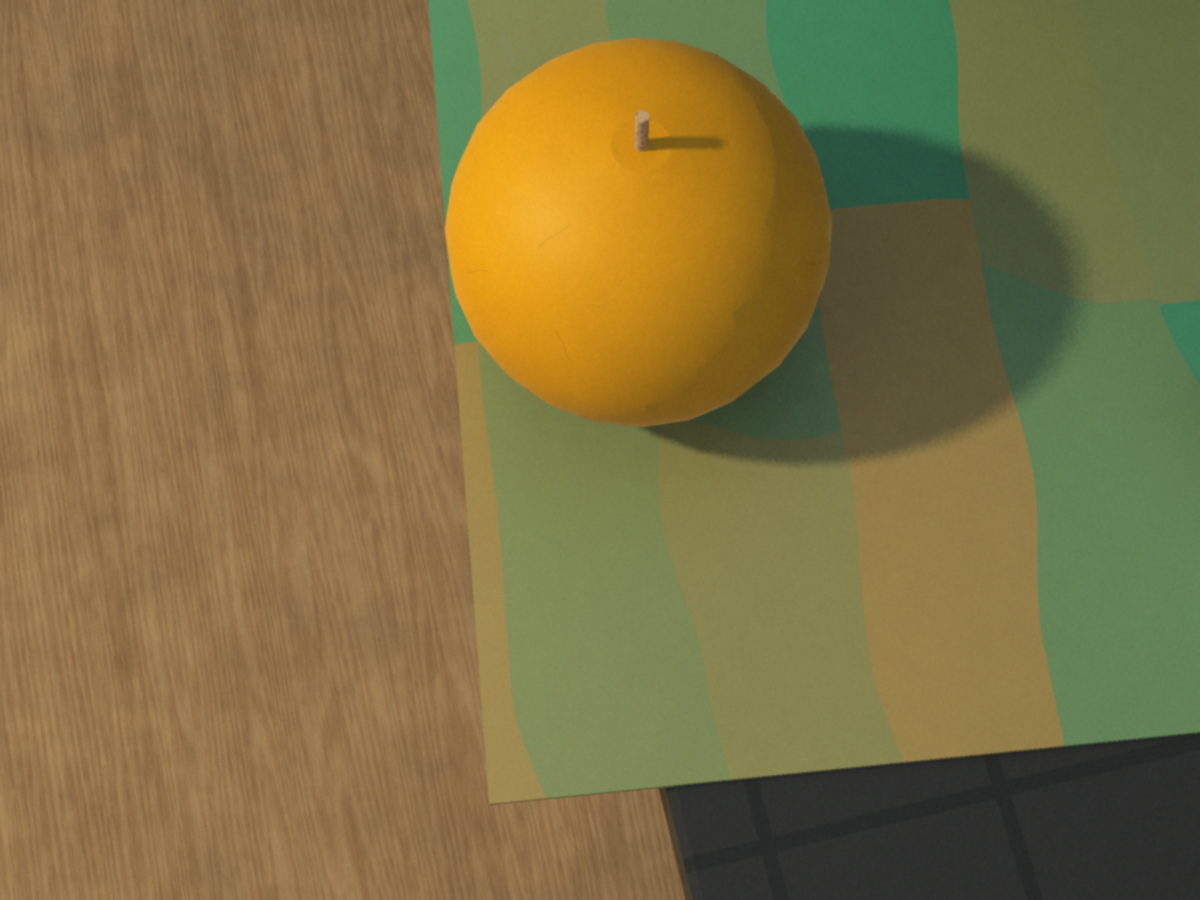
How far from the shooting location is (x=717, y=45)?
39.0 cm

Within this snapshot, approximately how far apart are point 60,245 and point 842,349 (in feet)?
3.734

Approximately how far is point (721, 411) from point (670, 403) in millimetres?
43

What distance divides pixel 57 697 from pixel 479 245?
103.9 cm

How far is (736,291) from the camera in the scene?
0.303 metres

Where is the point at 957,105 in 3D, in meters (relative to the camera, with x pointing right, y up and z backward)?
(0.083, 0.080, -0.384)

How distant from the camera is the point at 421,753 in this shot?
1.233 metres

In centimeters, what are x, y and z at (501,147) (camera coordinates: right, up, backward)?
(-1.8, 5.7, -31.0)

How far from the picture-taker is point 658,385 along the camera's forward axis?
0.312m

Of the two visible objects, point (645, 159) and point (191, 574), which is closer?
point (645, 159)

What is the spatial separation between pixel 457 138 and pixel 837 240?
0.296ft

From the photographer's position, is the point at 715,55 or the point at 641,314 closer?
the point at 641,314

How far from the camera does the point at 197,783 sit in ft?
4.026

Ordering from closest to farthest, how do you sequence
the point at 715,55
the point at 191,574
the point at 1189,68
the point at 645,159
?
the point at 645,159 < the point at 715,55 < the point at 1189,68 < the point at 191,574

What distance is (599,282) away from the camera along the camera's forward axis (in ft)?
0.982

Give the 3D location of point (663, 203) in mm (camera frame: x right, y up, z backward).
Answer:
(11, 44, -298)

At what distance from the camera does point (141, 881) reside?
3.950 ft

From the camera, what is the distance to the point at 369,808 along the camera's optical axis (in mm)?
1220

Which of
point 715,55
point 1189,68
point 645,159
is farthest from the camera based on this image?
point 1189,68

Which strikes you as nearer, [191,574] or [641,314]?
[641,314]

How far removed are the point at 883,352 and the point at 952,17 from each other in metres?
0.088

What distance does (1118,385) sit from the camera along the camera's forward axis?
0.361m

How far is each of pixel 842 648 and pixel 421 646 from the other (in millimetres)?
944
